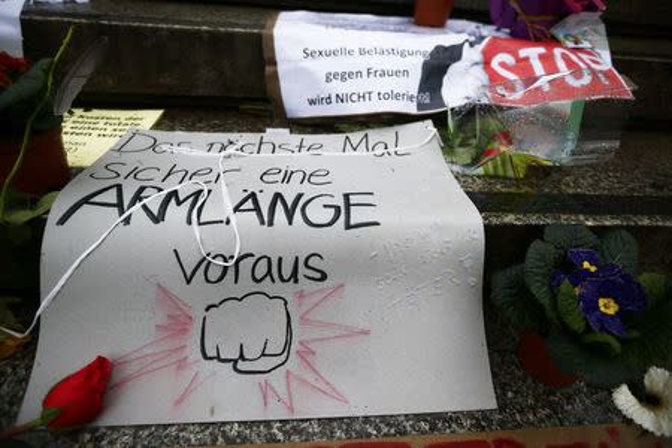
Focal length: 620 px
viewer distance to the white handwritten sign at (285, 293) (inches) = 24.1
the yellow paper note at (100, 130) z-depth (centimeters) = 78.4
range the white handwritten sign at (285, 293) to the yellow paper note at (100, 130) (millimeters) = 353
